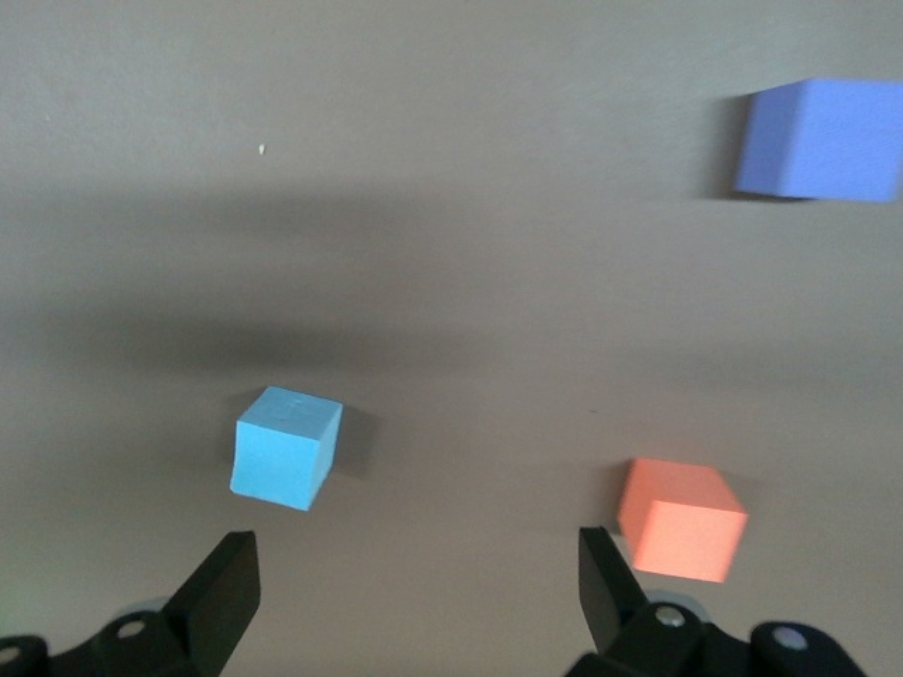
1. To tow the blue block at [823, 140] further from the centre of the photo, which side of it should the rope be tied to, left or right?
right
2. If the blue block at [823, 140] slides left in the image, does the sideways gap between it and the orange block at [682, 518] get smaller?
yes
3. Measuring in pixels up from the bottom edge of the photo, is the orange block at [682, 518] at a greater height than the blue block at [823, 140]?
no
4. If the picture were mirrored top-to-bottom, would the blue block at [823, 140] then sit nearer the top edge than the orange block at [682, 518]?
no
